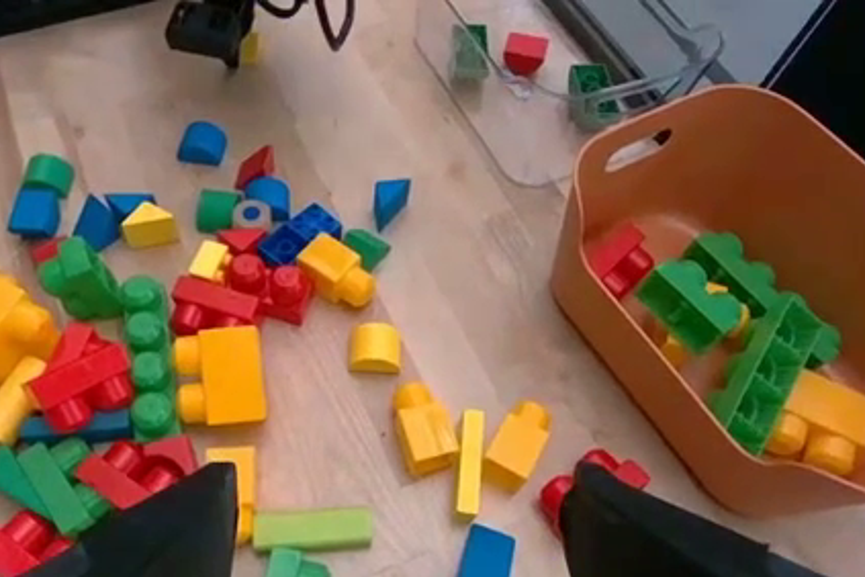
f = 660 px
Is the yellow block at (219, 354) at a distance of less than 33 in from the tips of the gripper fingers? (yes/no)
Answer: yes
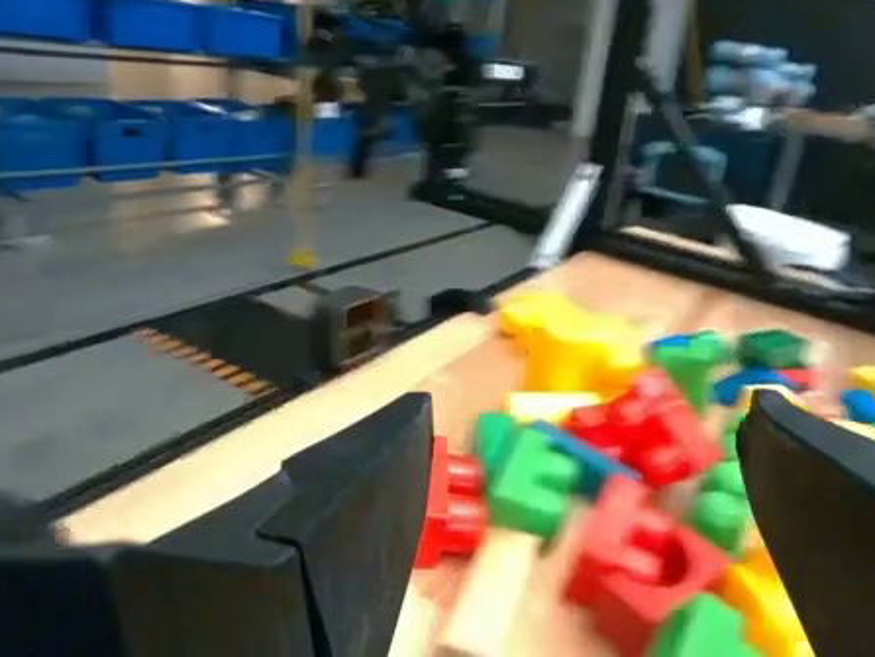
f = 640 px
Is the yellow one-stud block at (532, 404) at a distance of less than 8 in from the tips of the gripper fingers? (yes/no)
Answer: no
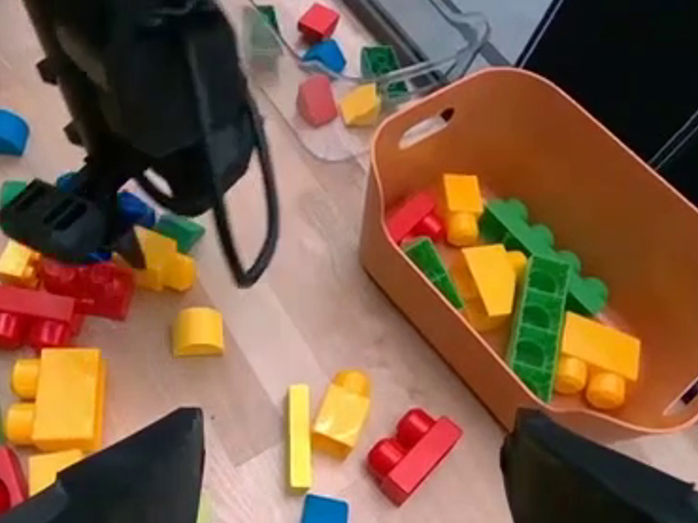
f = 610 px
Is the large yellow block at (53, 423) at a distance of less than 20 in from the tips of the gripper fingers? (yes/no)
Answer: yes
